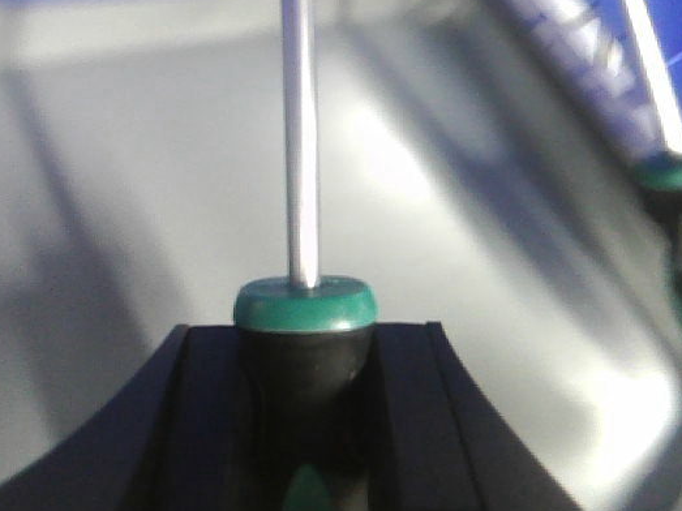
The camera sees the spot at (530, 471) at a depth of 3.0 inches.
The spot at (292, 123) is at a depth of 4.3 inches.
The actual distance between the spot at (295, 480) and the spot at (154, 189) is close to 5.0 inches.
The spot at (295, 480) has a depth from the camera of 3.9 inches.
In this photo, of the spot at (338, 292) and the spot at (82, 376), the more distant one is the spot at (82, 376).
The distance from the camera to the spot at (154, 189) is 7.9 inches.
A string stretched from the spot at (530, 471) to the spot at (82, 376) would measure 4.9 inches.
